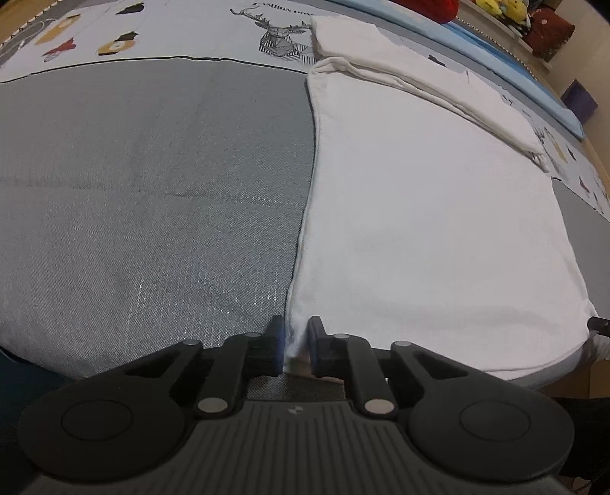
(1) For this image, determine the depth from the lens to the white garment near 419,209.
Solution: 23.2 cm
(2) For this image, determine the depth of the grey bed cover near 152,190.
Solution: 18.6 cm
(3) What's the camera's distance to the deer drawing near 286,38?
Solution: 31.8 cm
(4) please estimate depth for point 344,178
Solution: 22.7 cm
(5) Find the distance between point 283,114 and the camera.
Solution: 24.5 cm
